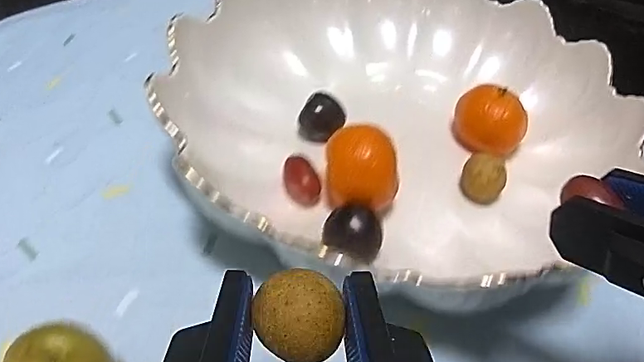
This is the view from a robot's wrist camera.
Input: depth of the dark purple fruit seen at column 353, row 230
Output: Its depth is about 0.231 m.
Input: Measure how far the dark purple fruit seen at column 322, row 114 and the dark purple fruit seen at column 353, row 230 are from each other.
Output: The distance is about 0.085 m.
